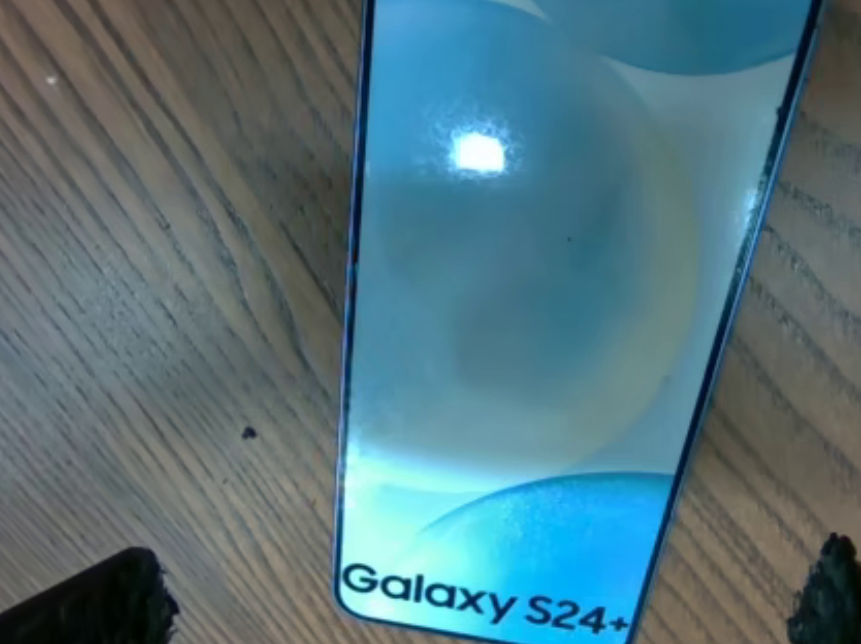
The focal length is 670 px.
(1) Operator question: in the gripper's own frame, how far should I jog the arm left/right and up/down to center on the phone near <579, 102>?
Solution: right 1.6 cm and up 6.0 cm
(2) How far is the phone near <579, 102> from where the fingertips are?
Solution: approx. 8.3 cm
